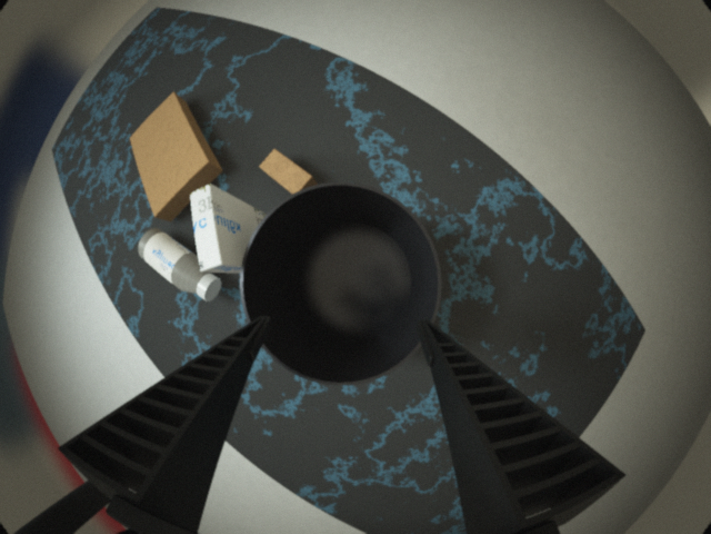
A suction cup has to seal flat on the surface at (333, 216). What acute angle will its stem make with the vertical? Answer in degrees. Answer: roughly 83 deg
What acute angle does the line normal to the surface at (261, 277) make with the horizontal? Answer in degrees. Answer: roughly 1 deg
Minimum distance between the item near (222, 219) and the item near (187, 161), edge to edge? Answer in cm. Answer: roughly 9.2 centimeters
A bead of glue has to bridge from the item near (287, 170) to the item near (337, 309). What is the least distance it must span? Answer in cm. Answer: roughly 3.3 centimeters
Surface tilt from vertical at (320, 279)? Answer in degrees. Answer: roughly 90 deg
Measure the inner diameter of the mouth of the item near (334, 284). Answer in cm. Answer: roughly 14.2 centimeters
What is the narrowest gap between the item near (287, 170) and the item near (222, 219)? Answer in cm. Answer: roughly 3.6 centimeters
